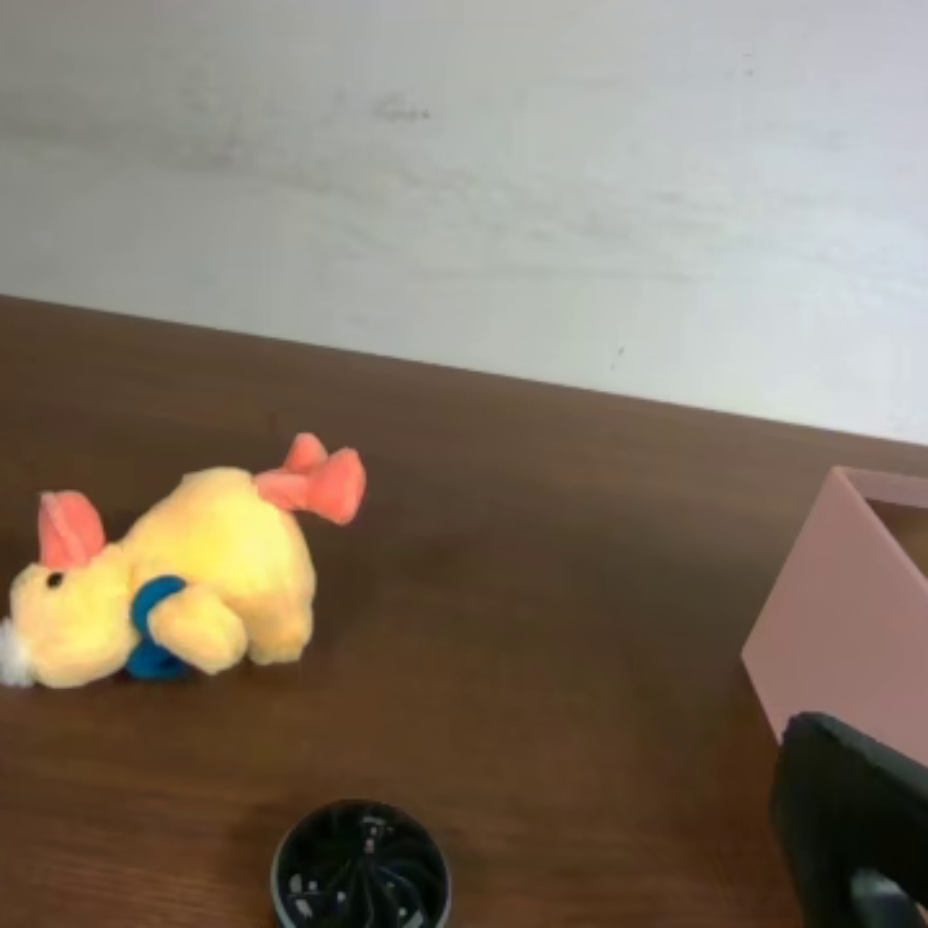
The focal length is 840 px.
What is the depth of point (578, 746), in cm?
32.3
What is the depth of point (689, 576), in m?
0.435
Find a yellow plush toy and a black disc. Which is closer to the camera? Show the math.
Yellow plush toy: pixel (155, 604), depth ≈ 29.2 cm
Black disc: pixel (362, 875), depth ≈ 23.1 cm
Comparison: 23.1 < 29.2
Answer: black disc
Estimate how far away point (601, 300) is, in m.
0.599
